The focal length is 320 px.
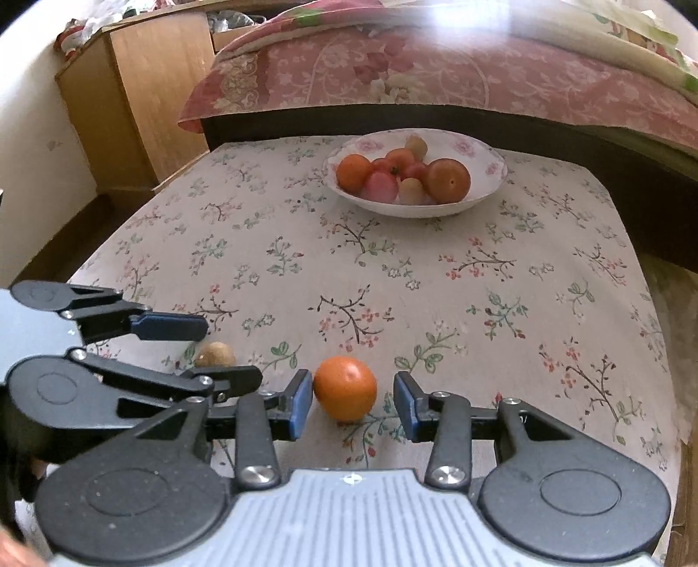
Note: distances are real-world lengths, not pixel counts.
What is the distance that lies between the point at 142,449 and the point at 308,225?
261 mm

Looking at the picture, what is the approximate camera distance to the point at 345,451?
159 mm

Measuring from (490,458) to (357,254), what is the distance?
0.179 m

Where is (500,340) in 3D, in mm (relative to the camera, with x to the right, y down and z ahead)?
(94, 23, 190)

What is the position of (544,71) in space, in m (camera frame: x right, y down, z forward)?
(0.235, -0.283, 0.268)

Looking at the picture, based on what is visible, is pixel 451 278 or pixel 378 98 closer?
pixel 451 278

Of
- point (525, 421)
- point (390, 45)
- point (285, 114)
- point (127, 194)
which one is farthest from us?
point (127, 194)

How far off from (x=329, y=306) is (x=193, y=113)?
18.42 inches

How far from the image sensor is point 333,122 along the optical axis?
16.48 inches

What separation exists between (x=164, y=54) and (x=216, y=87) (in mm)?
467

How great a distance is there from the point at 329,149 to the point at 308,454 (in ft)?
1.251

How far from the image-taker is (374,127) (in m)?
0.404

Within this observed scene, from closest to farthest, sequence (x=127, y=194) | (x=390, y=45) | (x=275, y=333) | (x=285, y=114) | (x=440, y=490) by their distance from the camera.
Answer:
(x=440, y=490) → (x=275, y=333) → (x=390, y=45) → (x=285, y=114) → (x=127, y=194)

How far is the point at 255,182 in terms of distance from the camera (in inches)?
14.57

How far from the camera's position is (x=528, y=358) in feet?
0.582

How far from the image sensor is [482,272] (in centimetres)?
22.9

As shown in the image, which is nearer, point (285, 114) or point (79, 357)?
point (79, 357)

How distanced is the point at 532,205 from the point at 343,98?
28.7 cm

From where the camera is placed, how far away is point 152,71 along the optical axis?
580 mm

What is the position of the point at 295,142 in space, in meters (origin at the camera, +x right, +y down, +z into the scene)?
(-0.084, -0.241, 0.440)

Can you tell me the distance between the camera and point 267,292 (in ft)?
0.798

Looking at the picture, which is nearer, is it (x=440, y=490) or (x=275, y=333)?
(x=440, y=490)

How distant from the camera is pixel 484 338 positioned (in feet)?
0.632
